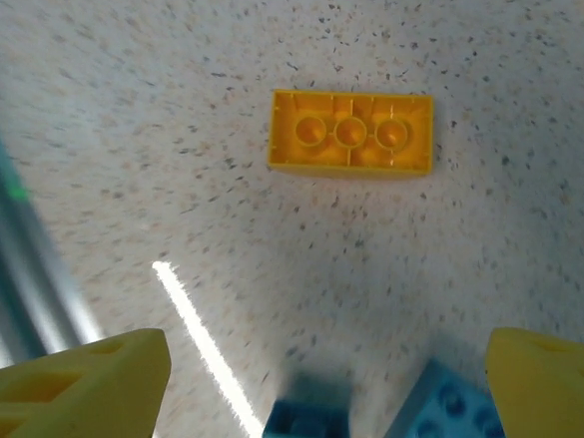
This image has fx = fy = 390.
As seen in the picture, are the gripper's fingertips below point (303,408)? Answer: Nope.
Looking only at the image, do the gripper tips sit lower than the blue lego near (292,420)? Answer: Nope.
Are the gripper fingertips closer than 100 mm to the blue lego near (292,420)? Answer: Yep.
